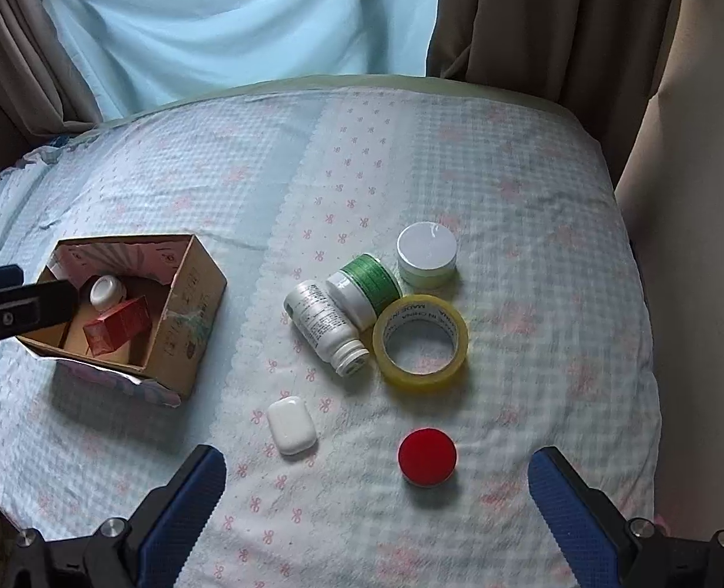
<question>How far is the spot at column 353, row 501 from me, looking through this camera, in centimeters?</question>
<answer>Depth: 30.2 cm.</answer>
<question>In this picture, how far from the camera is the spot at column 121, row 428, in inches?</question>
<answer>14.4 in from the camera.</answer>
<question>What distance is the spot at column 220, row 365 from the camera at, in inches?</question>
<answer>Its depth is about 15.8 in.</answer>
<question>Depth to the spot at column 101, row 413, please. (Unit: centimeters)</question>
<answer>The depth is 37.7 cm.</answer>
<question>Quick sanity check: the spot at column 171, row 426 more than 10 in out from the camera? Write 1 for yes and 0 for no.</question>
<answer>1</answer>
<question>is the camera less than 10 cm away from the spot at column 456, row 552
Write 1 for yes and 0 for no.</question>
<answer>0</answer>
